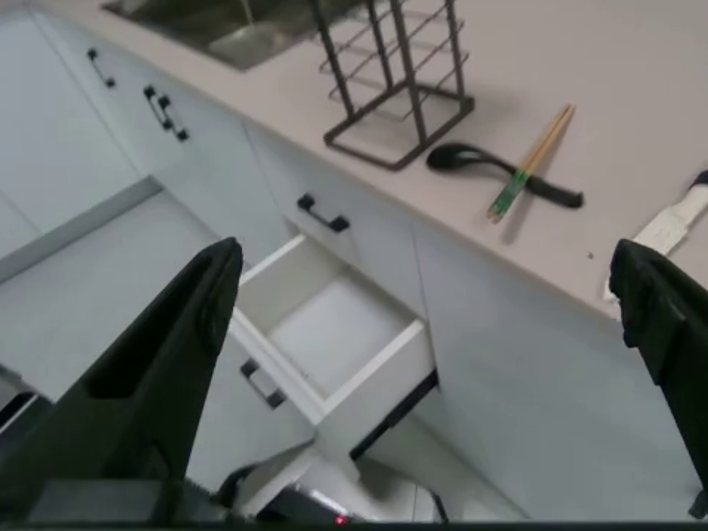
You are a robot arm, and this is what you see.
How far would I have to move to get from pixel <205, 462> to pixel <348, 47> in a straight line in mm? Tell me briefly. Just about 1014 mm.
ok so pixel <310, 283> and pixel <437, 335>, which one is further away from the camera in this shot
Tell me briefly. I'd go with pixel <310, 283>.
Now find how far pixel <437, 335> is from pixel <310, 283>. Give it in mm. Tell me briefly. ~353 mm
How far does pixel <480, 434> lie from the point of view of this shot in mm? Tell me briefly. Maybe 805 mm.
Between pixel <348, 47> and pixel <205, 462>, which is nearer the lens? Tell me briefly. The closer one is pixel <348, 47>.
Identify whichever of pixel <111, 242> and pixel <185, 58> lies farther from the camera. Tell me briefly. I think pixel <111, 242>.
